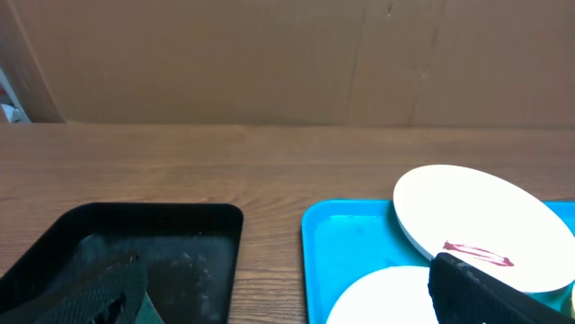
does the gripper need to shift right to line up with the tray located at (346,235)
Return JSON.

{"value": true}

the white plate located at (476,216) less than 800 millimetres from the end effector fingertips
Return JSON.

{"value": true}

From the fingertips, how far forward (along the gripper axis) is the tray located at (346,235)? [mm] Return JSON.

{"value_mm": 198}

